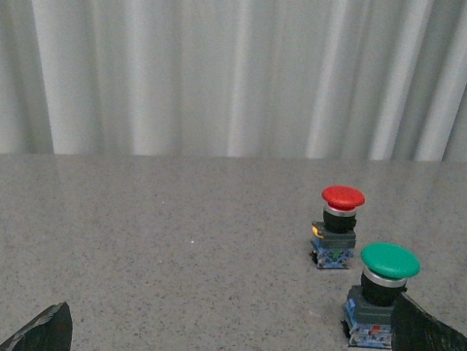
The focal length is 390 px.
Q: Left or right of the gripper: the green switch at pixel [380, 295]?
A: Right.
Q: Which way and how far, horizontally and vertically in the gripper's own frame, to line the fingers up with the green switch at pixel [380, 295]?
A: Right: 12.6 cm, down: 10.6 cm.
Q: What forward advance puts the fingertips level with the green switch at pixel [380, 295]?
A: Roughly 13.5 cm.
